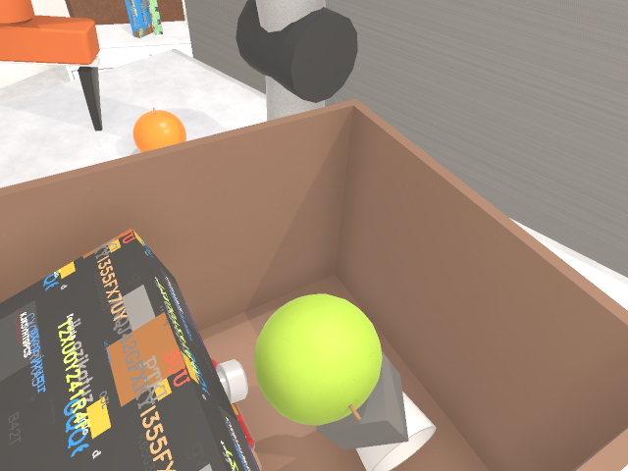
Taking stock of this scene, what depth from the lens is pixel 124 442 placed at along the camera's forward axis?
21.3 centimetres

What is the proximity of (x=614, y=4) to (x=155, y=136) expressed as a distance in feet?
1.872

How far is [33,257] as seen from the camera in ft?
1.038

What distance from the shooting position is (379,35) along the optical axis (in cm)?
67.6

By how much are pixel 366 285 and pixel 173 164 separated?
0.235 metres

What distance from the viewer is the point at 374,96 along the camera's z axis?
2.426 ft

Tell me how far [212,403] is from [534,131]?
540mm

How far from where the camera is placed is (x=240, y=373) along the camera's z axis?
0.338 metres

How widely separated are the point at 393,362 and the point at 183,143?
28.9 cm

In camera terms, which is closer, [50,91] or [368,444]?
[368,444]

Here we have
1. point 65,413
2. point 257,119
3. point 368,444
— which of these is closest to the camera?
point 65,413

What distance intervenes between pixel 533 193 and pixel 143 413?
58.9cm

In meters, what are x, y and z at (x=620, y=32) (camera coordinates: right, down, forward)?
(0.324, -0.214, 0.475)

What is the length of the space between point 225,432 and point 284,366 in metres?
0.048

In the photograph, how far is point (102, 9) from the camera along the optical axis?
7.220 ft

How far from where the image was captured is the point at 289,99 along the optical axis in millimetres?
537

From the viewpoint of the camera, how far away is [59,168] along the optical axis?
2.165 feet

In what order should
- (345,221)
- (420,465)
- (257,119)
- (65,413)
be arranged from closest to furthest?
(65,413), (420,465), (345,221), (257,119)

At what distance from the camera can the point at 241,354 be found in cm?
44.9

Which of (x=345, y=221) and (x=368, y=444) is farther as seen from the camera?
(x=345, y=221)

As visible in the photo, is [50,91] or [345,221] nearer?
[345,221]

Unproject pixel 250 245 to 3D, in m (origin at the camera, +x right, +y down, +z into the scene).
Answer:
(-0.060, 0.010, 0.424)

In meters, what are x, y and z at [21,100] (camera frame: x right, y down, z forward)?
(-0.519, -0.239, 0.795)
